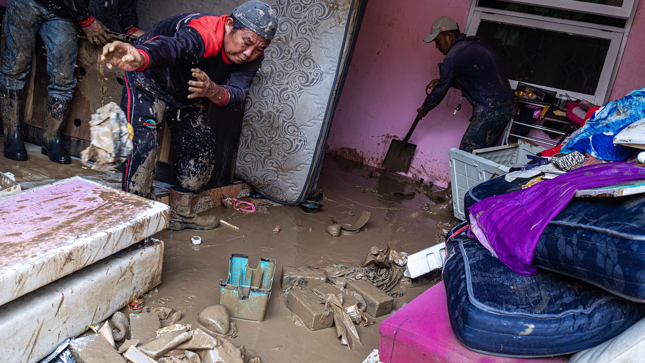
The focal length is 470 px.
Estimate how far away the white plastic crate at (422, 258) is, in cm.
270.7
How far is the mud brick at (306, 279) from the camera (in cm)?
249.8
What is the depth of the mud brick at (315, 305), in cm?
222.3
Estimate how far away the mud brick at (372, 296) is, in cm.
241.8
